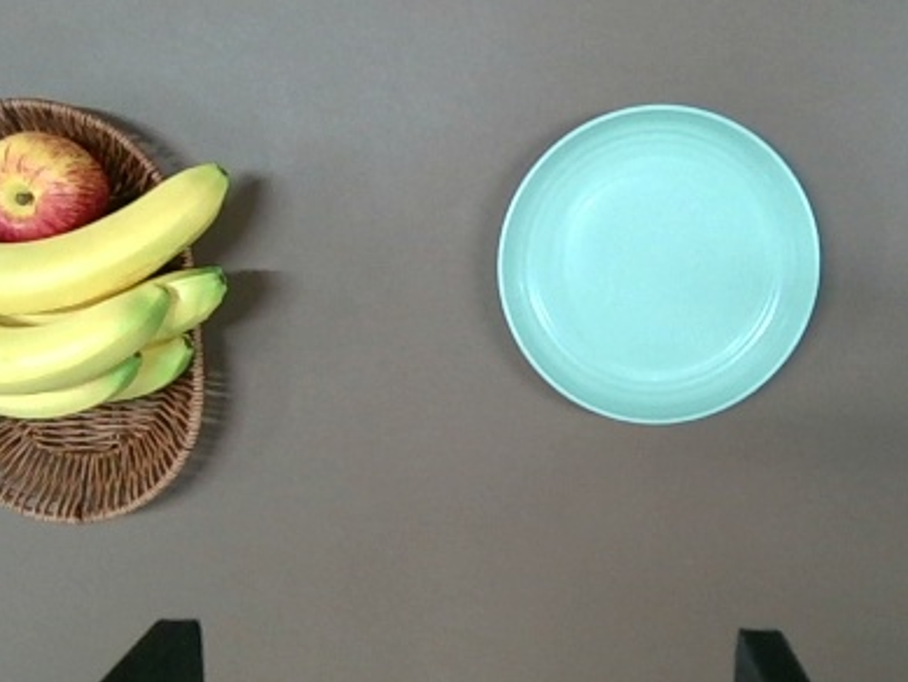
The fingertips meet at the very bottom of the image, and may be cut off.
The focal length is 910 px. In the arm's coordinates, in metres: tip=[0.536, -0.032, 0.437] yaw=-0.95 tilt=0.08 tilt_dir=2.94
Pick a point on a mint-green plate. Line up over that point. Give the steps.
Mint-green plate: pixel (657, 239)
Spot straight below the gripper: (553, 336)
Offset right in the picture ≈ 0.067 m
Offset up in the picture ≈ 0.061 m
Picture right, in the arm's axes = (cos(yaw), sin(yaw)) = (cos(-0.95), sin(-0.95)) = (0.582, -0.813)
Picture up, in the arm's axes = (-sin(yaw), cos(yaw)) = (0.813, 0.582)
Move = offset right * picture right + offset up * picture up = 0.067 * (0.582, -0.813) + 0.061 * (0.813, 0.582) = (0.089, -0.019) m
New position = tip + move = (0.536, -0.032) + (0.089, -0.019) = (0.625, -0.051) m
Distance to move = sqrt(0.089^2 + (-0.019)^2) = 0.091 m
Already lined up (within 0.02 m)? 0.091 >= 0.02, so no
